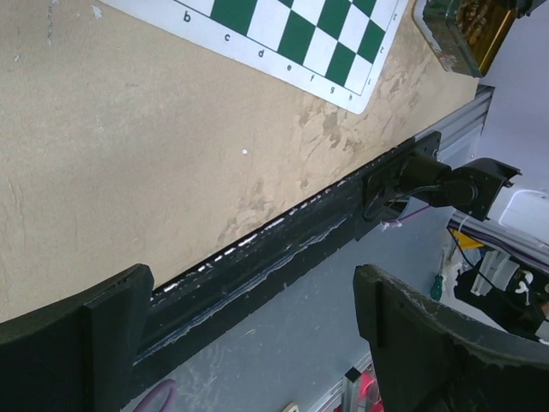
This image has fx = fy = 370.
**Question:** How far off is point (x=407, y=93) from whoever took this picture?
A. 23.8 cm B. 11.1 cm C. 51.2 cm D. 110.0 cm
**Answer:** C

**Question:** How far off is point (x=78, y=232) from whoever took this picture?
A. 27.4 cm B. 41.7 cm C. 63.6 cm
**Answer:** A

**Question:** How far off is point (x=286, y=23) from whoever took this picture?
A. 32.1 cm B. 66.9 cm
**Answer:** A

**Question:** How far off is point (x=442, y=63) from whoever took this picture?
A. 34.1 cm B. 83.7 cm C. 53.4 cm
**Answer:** C

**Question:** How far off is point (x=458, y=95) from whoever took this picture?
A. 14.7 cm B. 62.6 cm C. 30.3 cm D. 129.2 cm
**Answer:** B

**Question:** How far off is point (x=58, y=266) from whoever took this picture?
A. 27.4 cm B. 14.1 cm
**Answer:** A

